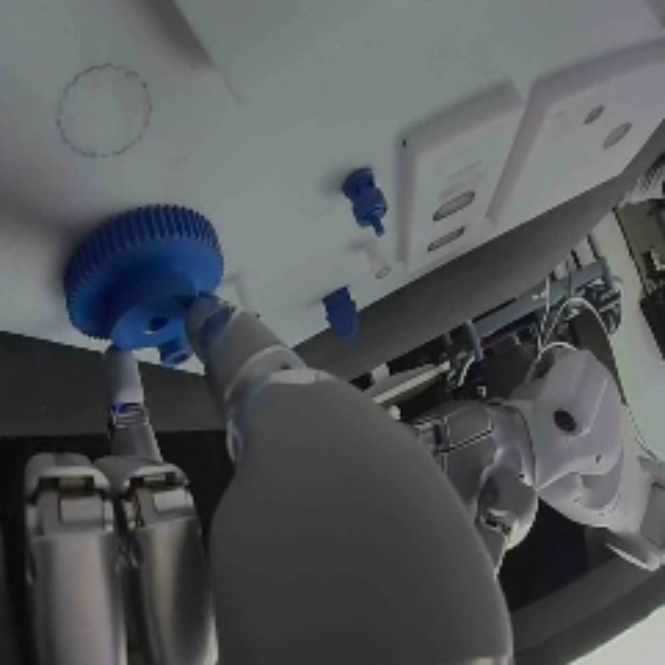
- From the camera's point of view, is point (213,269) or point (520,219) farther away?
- Point (520,219).
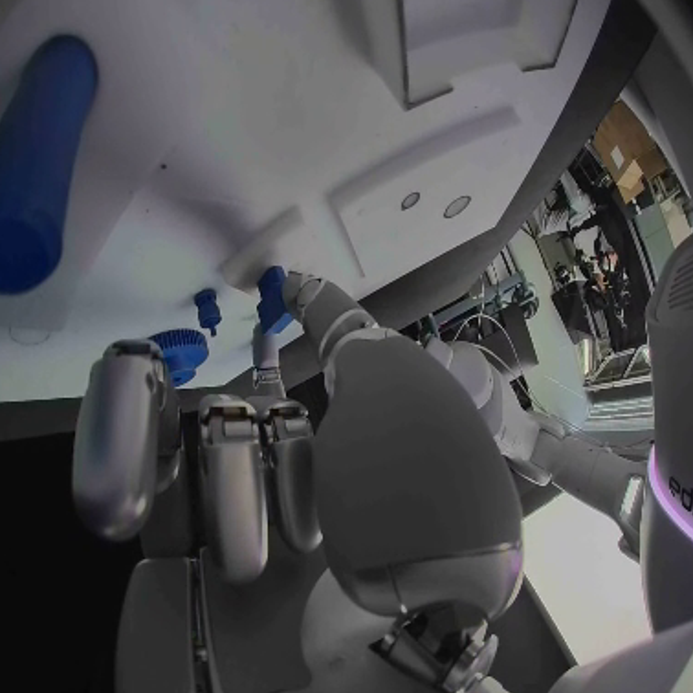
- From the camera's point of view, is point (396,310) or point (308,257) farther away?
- Point (396,310).
